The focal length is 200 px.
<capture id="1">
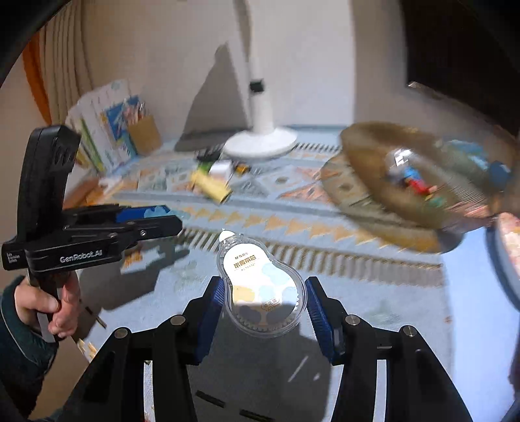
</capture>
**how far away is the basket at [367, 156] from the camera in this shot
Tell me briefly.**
Estimated at 11.3in.

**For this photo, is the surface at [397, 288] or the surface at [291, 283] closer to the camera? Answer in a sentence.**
It's the surface at [291, 283].

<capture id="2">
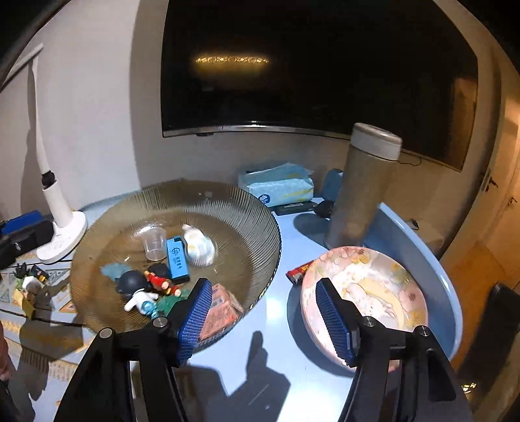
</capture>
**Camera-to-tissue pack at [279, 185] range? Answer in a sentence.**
I'd say 14.3in.

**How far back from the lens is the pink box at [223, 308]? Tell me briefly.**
Around 6.3in.

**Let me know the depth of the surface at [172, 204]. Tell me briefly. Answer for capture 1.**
Somewhere near 12.0in.

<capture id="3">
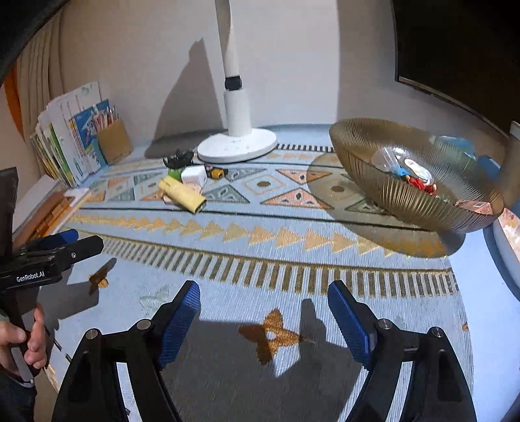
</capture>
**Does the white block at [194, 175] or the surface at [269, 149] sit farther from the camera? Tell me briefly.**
Looks like the surface at [269, 149].

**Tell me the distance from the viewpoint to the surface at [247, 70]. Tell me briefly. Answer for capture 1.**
Roughly 12.5in from the viewpoint.

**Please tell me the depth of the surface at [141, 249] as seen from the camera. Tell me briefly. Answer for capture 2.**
Roughly 10.8in.

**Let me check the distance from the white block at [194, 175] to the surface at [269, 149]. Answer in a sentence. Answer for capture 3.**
The distance is about 5.8in.

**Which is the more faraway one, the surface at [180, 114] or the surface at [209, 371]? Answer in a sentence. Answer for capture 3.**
The more distant is the surface at [180, 114].

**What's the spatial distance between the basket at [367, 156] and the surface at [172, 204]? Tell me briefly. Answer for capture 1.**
Approximately 13.2in.

